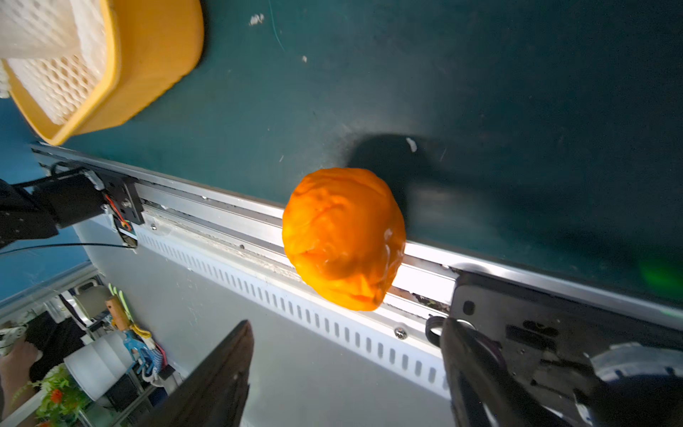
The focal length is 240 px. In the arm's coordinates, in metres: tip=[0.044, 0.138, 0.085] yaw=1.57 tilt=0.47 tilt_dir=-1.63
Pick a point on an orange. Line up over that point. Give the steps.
Orange: pixel (342, 218)
Spot straight below the gripper: (366, 293)
Offset right in the picture ≈ -0.015 m
Offset up in the picture ≈ 0.032 m
Picture right, in the arm's axes = (cos(yaw), sin(yaw)) = (cos(1.57), sin(1.57)) = (0.001, 1.000)
Picture up, in the arm's axes = (-sin(yaw), cos(yaw)) = (-1.000, 0.001)
Move = offset right × picture right + offset up × picture up = -0.015 × (0.001, 1.000) + 0.032 × (-1.000, 0.001) = (-0.032, -0.015) m
Target = tip + move = (0.044, 0.138) + (-0.032, -0.015) = (0.012, 0.123) m
Distance to move = √((-0.032)² + (-0.015)²) = 0.035 m
Lined up before moving (within 0.02 m)? 0.035 ≥ 0.02, so no
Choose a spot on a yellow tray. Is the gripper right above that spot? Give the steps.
Yellow tray: pixel (155, 30)
Spot straight below the gripper: (366, 293)
Offset right in the picture ≈ -0.154 m
Offset up in the picture ≈ 0.112 m
Picture right, in the arm's axes = (cos(yaw), sin(yaw)) = (cos(1.57), sin(1.57)) = (0.001, 1.000)
Picture up, in the arm's axes = (-sin(yaw), cos(yaw)) = (-1.000, 0.001)
Move = offset right × picture right + offset up × picture up = -0.154 × (0.001, 1.000) + 0.112 × (-1.000, 0.001) = (-0.112, -0.154) m
Target = tip + move = (0.044, 0.138) + (-0.112, -0.154) = (-0.068, -0.016) m
Distance to move = √((-0.112)² + (-0.154)²) = 0.190 m
Lined up (within 0.02 m)? 0.190 ≥ 0.02, so no
